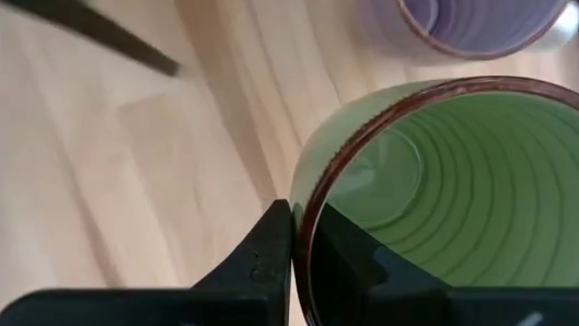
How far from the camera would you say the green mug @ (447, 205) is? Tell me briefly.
The camera sees the green mug @ (447, 205) at a depth of 15.3 centimeters.
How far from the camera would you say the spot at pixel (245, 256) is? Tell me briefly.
The camera sees the spot at pixel (245, 256) at a depth of 7.0 centimeters.
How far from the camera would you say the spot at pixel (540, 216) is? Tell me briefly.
The camera sees the spot at pixel (540, 216) at a depth of 12.3 centimeters.
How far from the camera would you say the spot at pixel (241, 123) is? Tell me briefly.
The camera sees the spot at pixel (241, 123) at a depth of 26.6 centimeters.
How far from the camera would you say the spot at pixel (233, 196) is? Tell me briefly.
The camera sees the spot at pixel (233, 196) at a depth of 27.5 centimeters.
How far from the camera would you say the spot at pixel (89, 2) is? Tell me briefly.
The camera sees the spot at pixel (89, 2) at a depth of 24.0 centimeters.
